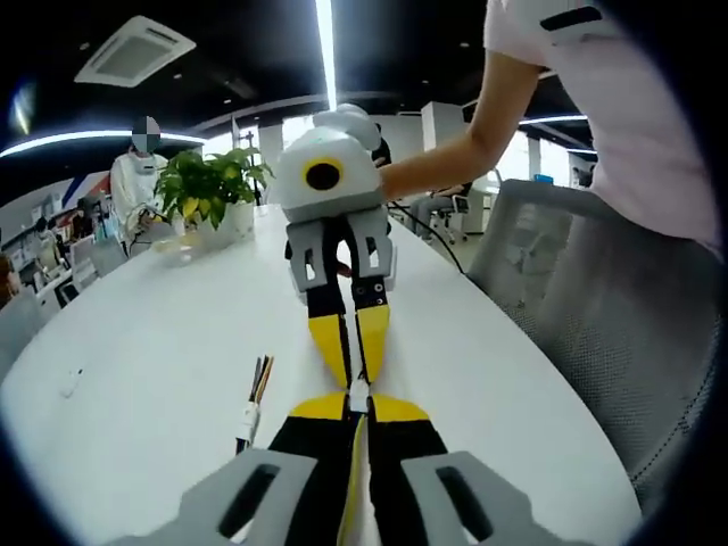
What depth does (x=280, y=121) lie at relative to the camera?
14.017 ft

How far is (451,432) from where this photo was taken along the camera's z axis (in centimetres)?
13.1

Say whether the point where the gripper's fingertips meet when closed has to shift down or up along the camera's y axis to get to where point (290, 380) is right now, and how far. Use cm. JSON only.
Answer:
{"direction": "down", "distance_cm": 3.2}

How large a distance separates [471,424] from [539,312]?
164mm

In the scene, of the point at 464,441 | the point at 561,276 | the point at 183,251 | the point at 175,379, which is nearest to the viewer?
the point at 464,441

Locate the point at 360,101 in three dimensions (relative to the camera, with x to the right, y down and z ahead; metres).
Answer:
(-0.040, -3.864, 4.075)

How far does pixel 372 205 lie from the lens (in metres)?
0.185

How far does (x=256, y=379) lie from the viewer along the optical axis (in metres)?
0.178

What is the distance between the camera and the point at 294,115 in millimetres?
4272

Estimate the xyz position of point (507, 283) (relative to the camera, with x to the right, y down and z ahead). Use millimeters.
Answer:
(192, 2, 274)

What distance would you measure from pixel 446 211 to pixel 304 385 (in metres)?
3.130

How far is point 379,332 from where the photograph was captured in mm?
151

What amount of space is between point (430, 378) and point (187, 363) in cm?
24.4

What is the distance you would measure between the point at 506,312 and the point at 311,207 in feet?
0.845

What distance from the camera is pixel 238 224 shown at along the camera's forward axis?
0.613 m

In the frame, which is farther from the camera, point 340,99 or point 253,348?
point 340,99

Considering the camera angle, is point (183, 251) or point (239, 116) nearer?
point (183, 251)

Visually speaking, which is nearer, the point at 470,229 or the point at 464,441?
the point at 464,441

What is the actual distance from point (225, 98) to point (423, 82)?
11.977ft

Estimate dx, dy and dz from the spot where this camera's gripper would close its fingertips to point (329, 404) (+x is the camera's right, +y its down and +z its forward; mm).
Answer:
(-11, 2, -31)

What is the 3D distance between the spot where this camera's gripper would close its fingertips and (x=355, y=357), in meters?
0.090

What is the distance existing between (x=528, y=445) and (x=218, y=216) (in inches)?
28.38

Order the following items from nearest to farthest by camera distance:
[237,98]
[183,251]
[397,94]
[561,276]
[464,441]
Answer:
[464,441] → [561,276] → [183,251] → [237,98] → [397,94]

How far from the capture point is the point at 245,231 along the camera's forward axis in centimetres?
63.5

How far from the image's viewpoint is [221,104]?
10.019ft

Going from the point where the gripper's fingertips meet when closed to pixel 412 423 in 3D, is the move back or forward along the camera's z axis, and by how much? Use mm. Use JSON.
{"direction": "back", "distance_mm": 50}

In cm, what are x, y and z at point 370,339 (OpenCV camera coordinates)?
(0.5, 3.6, 15.0)
